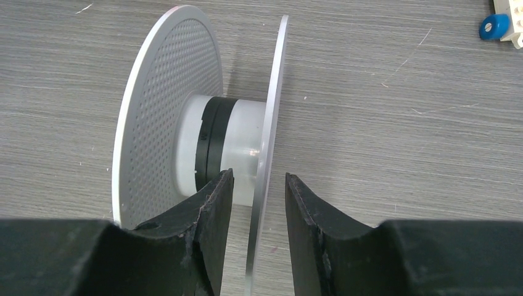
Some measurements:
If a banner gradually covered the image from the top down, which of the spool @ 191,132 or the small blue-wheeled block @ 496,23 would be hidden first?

the small blue-wheeled block

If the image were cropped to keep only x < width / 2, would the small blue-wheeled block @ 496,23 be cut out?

yes

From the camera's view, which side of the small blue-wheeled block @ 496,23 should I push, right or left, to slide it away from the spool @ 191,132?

left

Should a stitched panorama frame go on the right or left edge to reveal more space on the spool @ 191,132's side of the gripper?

left

